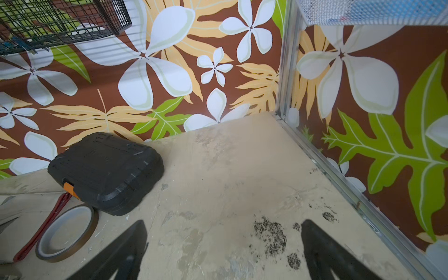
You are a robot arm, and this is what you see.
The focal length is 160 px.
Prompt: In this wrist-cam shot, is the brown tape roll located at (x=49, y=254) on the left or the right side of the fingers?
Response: left

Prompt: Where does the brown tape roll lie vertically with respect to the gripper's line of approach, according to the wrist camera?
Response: down 203 mm

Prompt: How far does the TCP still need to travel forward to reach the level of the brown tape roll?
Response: 97 mm

